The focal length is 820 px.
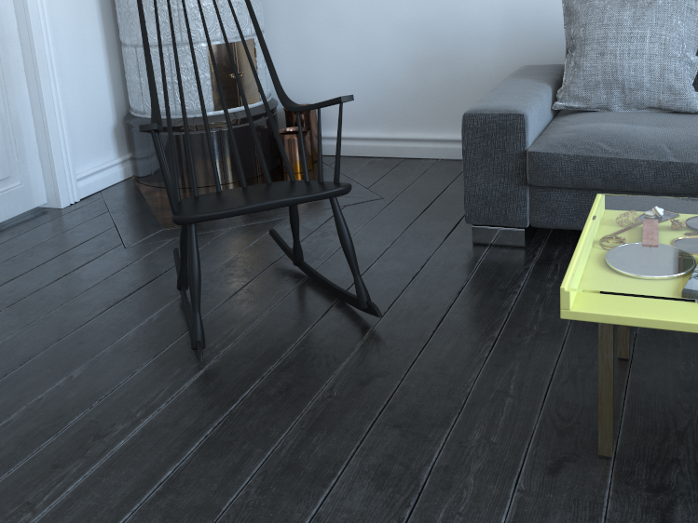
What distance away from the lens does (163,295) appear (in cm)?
270

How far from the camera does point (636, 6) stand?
116 inches

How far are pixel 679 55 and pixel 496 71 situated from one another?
3.49 ft

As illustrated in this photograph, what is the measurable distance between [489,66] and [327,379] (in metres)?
2.19

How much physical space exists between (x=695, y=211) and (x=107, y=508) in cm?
1084

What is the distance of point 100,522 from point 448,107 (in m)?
2.78

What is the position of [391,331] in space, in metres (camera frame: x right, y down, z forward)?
(0.12, 0.19, 2.34)

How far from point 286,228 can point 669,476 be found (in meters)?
1.87

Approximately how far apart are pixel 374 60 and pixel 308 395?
2373 mm

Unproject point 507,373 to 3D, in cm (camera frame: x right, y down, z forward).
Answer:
(39, 27, 208)

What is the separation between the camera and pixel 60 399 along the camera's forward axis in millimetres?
2123

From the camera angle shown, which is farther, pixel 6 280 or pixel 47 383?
pixel 6 280

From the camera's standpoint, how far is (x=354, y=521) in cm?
162

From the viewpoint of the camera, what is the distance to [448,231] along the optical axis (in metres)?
3.07

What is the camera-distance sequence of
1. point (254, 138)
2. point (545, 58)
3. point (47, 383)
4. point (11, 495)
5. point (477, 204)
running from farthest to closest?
point (545, 58) → point (477, 204) → point (254, 138) → point (47, 383) → point (11, 495)

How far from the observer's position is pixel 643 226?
10.8m

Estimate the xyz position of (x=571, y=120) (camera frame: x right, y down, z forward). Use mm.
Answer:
(808, -510, 2943)

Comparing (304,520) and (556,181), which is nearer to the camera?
(304,520)

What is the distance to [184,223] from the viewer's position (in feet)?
7.14

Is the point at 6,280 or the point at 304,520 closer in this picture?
the point at 304,520

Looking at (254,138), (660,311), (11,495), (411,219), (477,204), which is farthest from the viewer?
(411,219)

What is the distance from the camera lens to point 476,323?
235cm

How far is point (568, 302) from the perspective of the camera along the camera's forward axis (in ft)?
5.15
